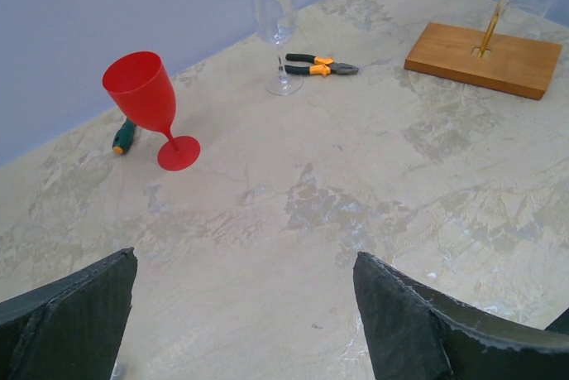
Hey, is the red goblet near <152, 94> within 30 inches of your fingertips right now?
Yes

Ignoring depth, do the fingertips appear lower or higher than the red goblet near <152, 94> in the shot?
Lower

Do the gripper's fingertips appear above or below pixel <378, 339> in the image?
Above

